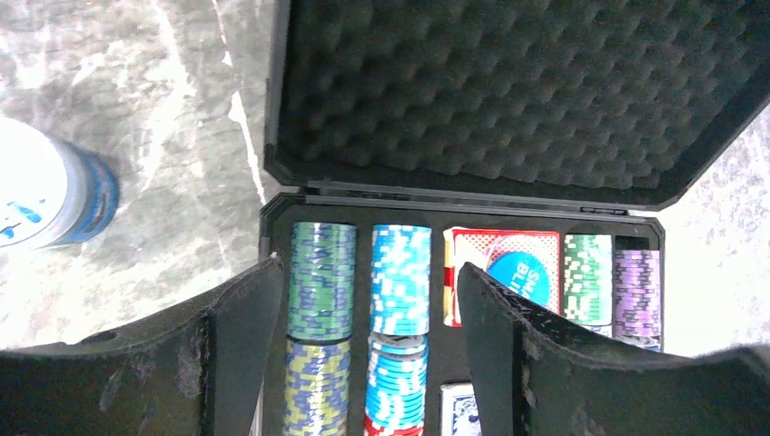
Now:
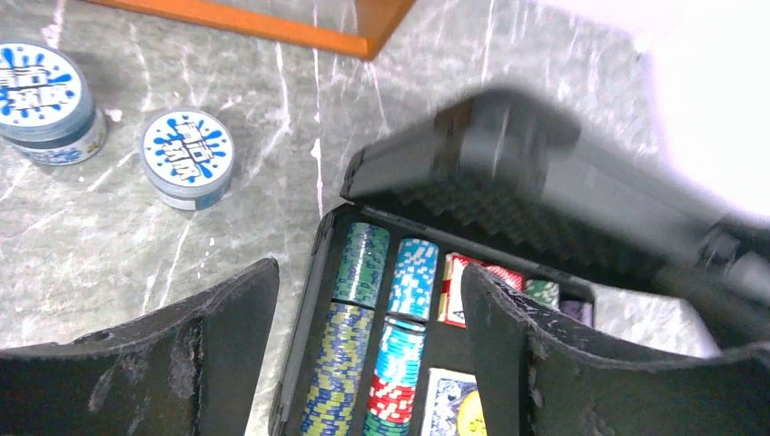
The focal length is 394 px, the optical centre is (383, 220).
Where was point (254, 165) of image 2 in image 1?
[150, 156]
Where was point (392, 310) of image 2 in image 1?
[375, 330]
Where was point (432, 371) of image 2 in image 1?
[444, 389]
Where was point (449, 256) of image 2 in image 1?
[447, 233]
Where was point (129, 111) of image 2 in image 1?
out of view
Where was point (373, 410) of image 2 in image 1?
out of view
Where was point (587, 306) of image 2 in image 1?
[653, 254]
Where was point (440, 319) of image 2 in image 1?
[447, 322]
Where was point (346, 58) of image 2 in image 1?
out of view
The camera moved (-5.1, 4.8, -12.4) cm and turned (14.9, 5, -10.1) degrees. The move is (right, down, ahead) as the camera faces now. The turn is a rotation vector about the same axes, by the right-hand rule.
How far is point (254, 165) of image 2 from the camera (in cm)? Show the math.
Same point in image 1: (150, 156)
Lens distortion: small
Without the rotation = (150, 156) rotated by (-14.9, -5, 10.1) degrees = (114, 214)
Disparity in x = 114 − 254 = -140 px
Pixels from centre = 114 − 383 = -269 px
Depth = (focal length × move right − pixels from centre × move ahead) ÷ disparity = (394 × (-5.1) − (-269) × (-12.4)) ÷ (-140) = (-2009.4 − 3335.6) ÷ (-140) = -5345 ÷ (-140) = 38.2 cm
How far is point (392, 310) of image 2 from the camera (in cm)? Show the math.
Same point in image 1: (375, 330)
Lens distortion: small
Without the rotation = (375, 330) rotated by (-14.9, -5, 10.1) degrees = (306, 446)
Disparity in y = 446 − 310 = 136 px
Pixels from centre = 446 − 220 = 226 px
Depth = (focal length × move down − pixels from centre × move ahead) ÷ disparity = (394 × 4.8 − 226 × (-12.4)) ÷ 136 = (1891.2 − (-2802.4)) ÷ 136 = 4693.6 ÷ 136 = 34.5 cm
